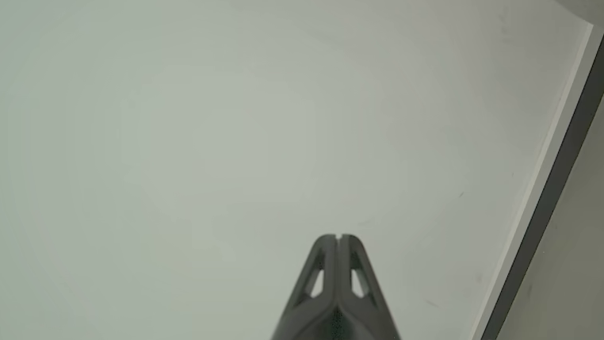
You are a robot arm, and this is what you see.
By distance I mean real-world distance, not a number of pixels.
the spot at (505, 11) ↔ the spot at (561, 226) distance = 0.406 m
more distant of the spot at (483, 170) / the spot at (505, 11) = the spot at (483, 170)
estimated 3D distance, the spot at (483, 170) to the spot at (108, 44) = 0.637 m
